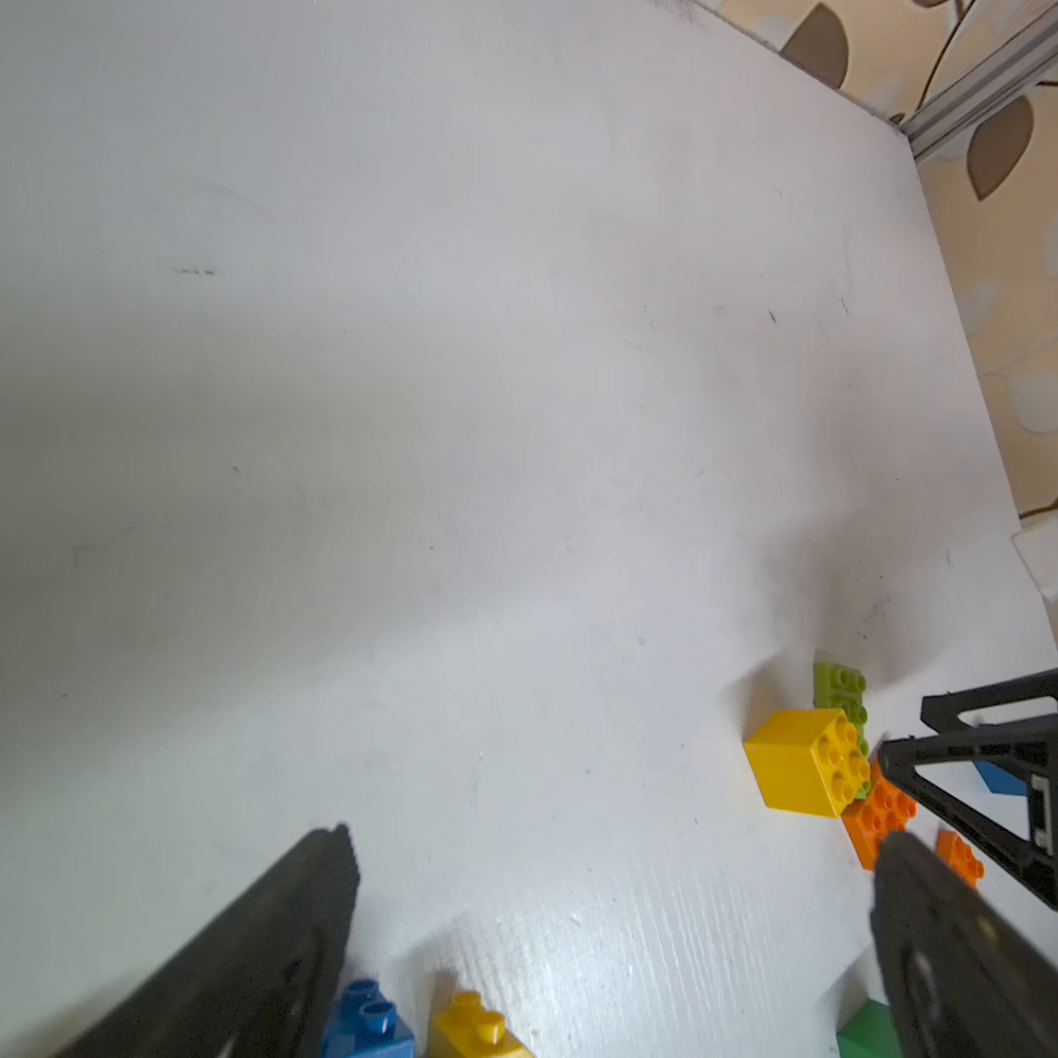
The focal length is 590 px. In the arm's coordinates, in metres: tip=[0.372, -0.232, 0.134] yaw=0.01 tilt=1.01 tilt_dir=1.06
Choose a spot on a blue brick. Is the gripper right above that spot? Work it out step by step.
Blue brick: at (365, 1026)
Spot straight below the gripper: (381, 815)
Offset right in the image ≈ -0.005 m
Offset up in the image ≈ -0.043 m
Image right, in the arm's axes = (cos(yaw), sin(yaw)) = (cos(0.01), sin(0.01)) = (1.000, 0.010)
Image up, in the arm's axes = (-sin(yaw), cos(yaw)) = (-0.010, 1.000)
Move = offset right × image right + offset up × image up = -0.005 × (1.000, 0.010) + (-0.043) × (-0.010, 1.000) = (-0.005, -0.043) m
Target = tip + move = (0.372, -0.232) + (-0.005, -0.043) = (0.367, -0.275) m
Length of the move = √((-0.005)² + (-0.043)²) = 0.043 m
Lined up (within 0.02 m)? 0.043 ≥ 0.02, so no
